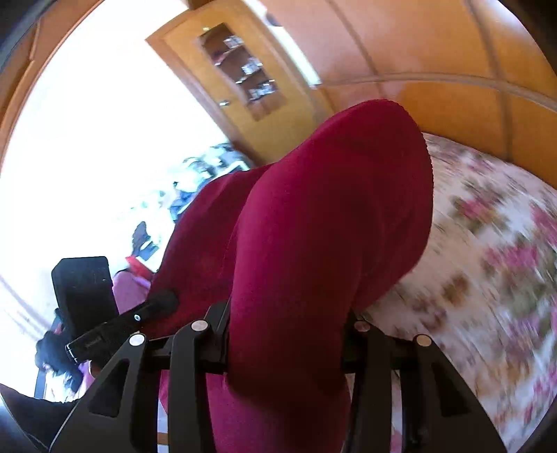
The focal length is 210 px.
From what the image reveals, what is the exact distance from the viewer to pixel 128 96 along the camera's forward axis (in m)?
1.360

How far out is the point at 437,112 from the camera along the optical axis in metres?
0.343

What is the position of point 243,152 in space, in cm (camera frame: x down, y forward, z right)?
(-82.2, 204.7, -35.5)

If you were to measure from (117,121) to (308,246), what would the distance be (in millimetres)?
2363

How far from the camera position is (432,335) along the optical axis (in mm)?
161

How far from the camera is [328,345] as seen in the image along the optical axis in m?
0.070

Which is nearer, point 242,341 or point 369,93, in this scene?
point 242,341

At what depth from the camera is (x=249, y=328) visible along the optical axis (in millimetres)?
73

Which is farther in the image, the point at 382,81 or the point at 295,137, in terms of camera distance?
the point at 295,137

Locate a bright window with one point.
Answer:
(87, 157)

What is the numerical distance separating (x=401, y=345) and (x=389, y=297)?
0.574ft

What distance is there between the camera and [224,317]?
0.086 meters

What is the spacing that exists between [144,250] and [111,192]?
2.369ft

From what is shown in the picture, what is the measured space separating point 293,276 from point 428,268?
22.8 centimetres

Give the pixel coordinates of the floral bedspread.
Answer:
[487,261]

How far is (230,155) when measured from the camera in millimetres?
1733

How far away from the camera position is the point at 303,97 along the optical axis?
6.077 ft

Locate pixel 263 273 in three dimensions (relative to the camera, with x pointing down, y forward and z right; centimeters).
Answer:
(1.4, 7.7, -0.6)

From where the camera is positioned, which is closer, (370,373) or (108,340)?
(370,373)
